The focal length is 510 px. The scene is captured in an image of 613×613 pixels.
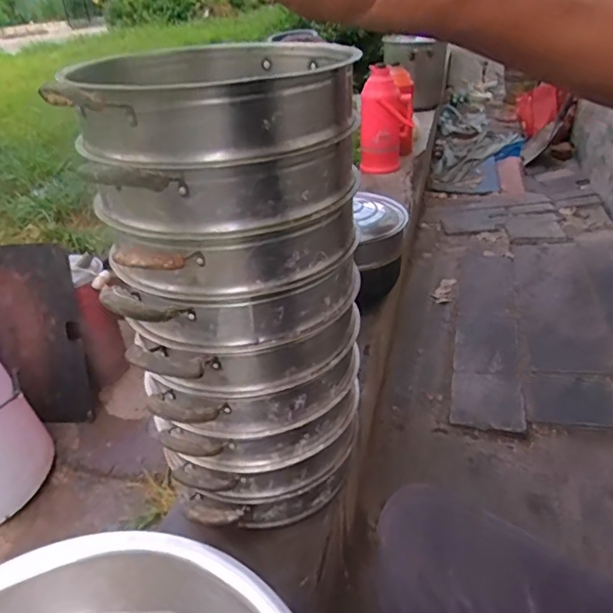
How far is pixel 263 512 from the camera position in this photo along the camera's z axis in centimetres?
73.7

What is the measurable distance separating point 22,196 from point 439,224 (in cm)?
196.6

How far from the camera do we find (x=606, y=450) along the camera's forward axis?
1.197 metres

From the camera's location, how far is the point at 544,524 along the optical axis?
41.03 inches

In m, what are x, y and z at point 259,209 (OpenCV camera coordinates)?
(-0.045, -0.094, 0.497)

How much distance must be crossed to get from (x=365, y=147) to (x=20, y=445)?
1721mm

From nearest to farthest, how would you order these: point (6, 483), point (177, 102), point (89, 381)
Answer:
1. point (177, 102)
2. point (6, 483)
3. point (89, 381)

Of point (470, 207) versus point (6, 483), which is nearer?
point (6, 483)

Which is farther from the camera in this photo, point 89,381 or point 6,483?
point 89,381

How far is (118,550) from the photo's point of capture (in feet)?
1.973

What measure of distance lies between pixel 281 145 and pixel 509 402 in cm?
108.3

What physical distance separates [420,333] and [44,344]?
1.057 meters

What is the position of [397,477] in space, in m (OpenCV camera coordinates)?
(0.209, 0.393, 1.183)

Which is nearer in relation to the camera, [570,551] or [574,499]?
[570,551]

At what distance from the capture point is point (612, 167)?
243.1 centimetres

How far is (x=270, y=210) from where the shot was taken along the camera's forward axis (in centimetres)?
50.2

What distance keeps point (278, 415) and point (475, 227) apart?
1.878 metres

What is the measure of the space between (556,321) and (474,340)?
266mm

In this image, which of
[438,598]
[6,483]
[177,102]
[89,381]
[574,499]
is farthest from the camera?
[89,381]

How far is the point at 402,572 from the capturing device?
546mm

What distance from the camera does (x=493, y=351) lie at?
152.0 centimetres

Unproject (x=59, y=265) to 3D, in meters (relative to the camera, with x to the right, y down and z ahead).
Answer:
(-0.525, -0.088, 1.091)

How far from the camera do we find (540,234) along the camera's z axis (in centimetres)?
214.9
